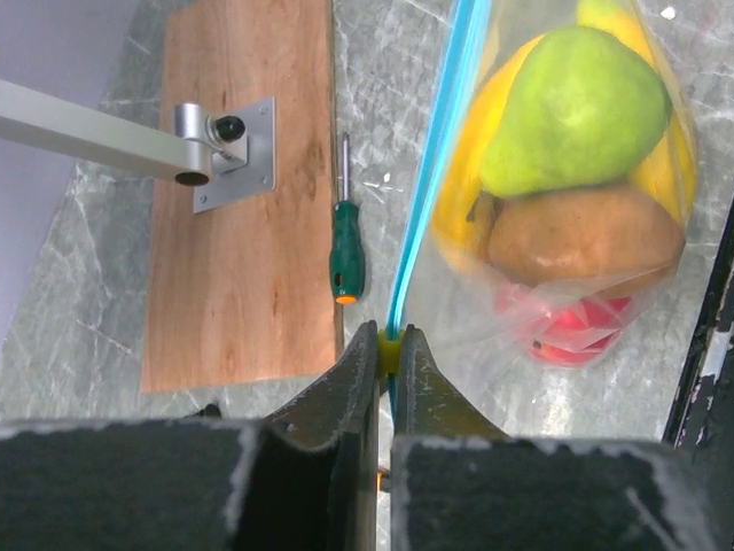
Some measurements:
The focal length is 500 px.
Would the green pear located at x=588, y=103 go between two walls 3 cm apart? Return a boolean. Answer: False
How far does the camera sit from the green pear located at x=588, y=103? A rough figure will do. Answer: From the look of it, the green pear located at x=588, y=103 is 21 cm from the camera.
